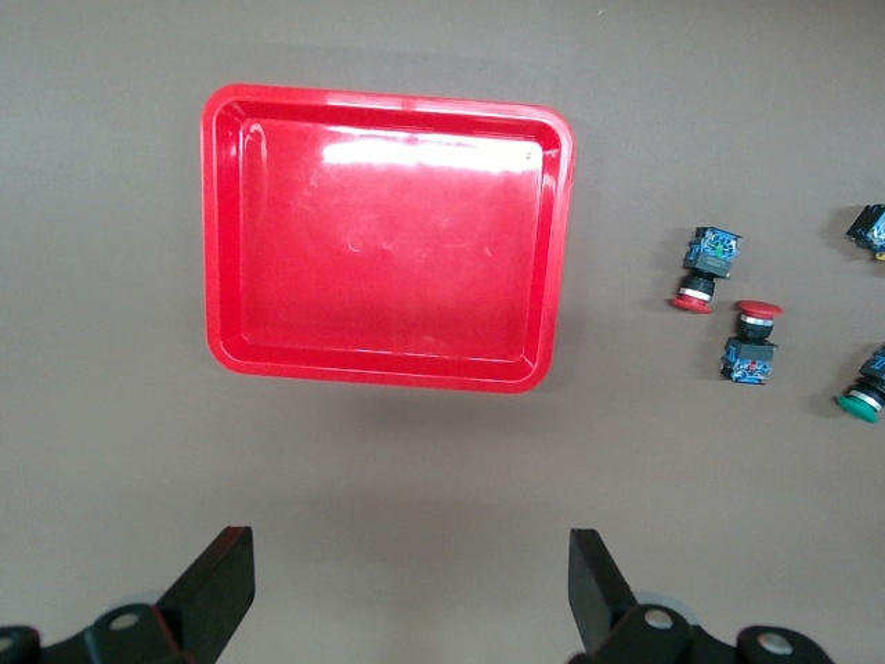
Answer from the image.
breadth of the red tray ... 0.332m
